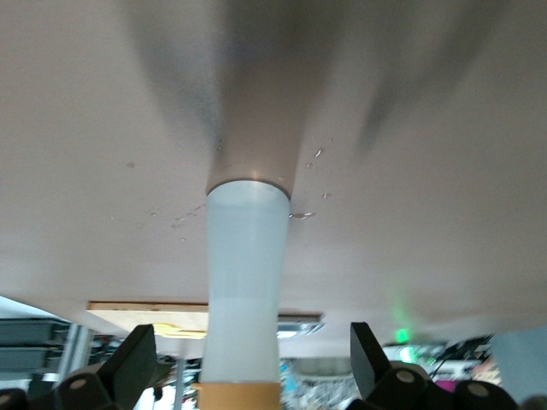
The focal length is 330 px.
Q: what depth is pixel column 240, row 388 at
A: I'd estimate 7.7 inches.
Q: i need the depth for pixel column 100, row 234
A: Maybe 13.8 inches.
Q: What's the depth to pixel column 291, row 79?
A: Depth: 6.9 inches.
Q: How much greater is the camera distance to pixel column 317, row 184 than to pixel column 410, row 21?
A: Roughly 4.7 inches farther from the camera.
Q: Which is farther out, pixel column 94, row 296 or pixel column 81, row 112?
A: I think pixel column 94, row 296.
